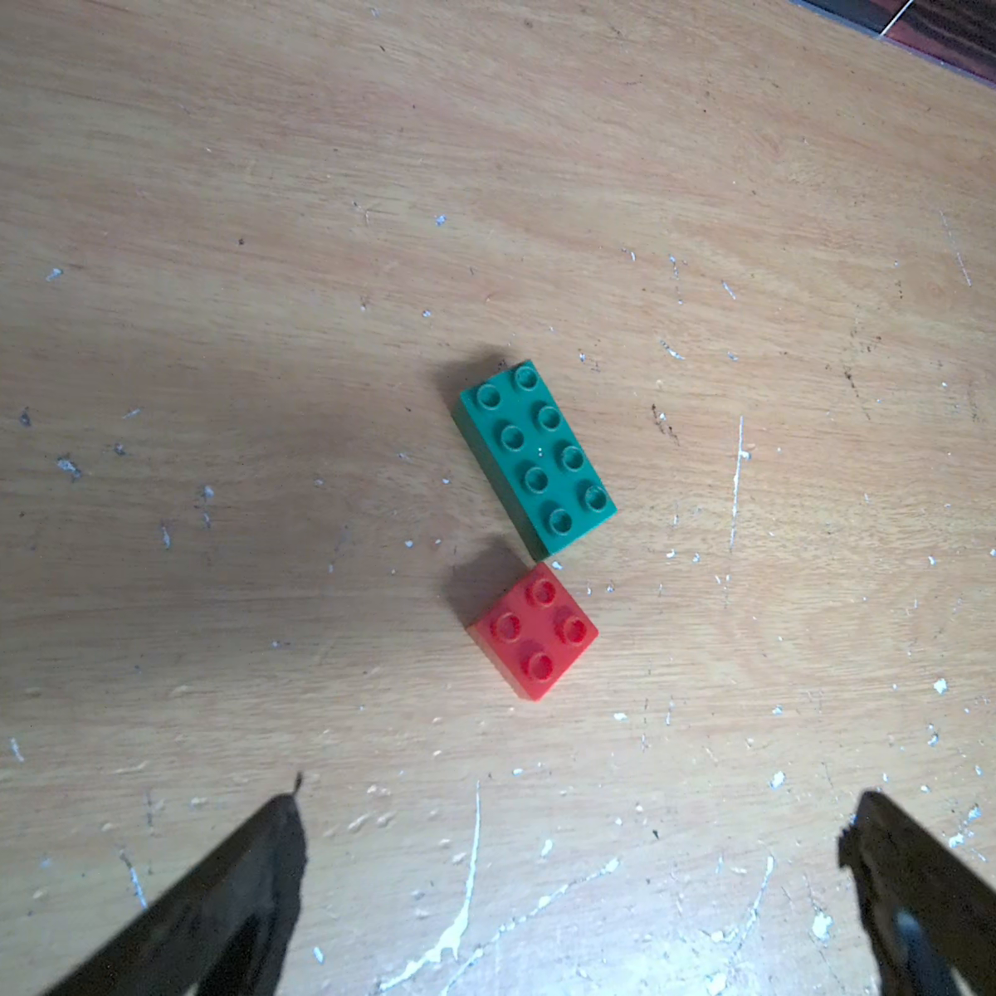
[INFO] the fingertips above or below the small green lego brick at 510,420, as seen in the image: below
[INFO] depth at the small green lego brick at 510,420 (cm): 20.6
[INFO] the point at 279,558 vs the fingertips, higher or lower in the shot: higher
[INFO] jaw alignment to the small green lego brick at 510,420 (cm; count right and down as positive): (-1.8, -2.0)
